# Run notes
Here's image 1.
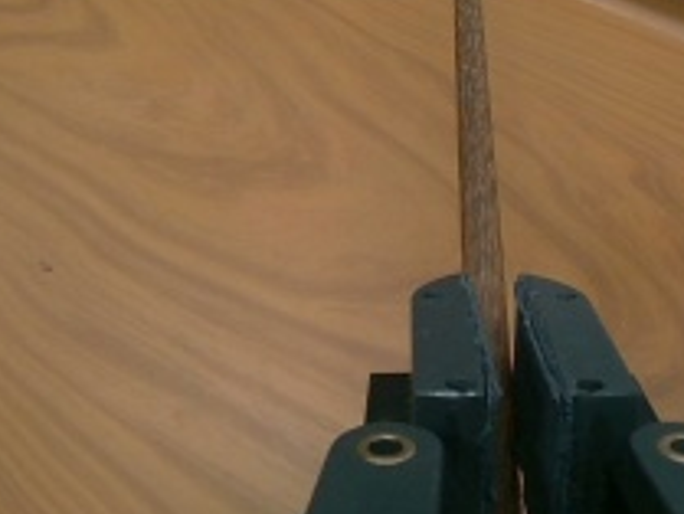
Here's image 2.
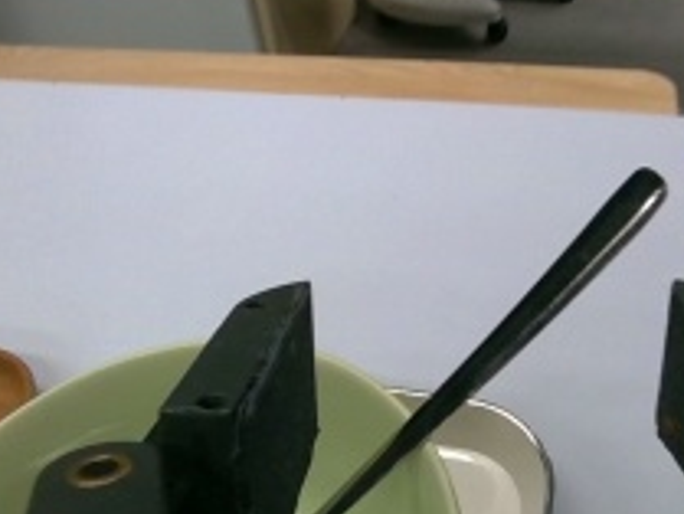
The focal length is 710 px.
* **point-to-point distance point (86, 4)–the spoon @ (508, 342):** 171.0 centimeters
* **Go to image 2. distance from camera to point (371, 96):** 46.5 centimeters
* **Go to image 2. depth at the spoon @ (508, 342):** 13.5 centimeters
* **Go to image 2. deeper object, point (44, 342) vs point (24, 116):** Point (24, 116)
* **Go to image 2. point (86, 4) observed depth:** 164.2 centimeters
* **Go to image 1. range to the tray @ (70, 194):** 21.0 centimeters
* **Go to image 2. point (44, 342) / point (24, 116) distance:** 21.5 centimeters
